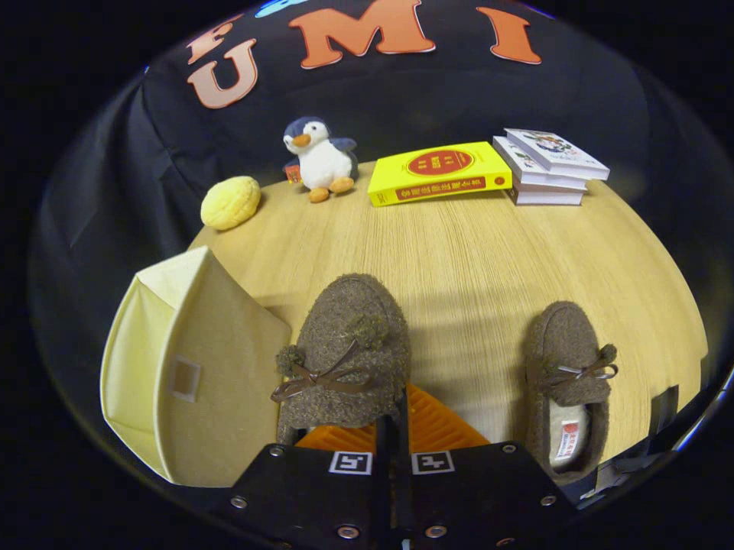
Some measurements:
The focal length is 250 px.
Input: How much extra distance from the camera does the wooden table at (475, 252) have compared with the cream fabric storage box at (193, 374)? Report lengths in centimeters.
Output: 18.4
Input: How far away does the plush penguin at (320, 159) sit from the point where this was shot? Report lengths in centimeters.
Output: 48.5
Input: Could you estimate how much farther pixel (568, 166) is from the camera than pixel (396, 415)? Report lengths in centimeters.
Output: 19.8
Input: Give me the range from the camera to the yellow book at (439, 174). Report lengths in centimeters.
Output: 40.3
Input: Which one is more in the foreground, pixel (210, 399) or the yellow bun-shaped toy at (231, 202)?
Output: pixel (210, 399)
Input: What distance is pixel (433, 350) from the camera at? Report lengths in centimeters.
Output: 25.6
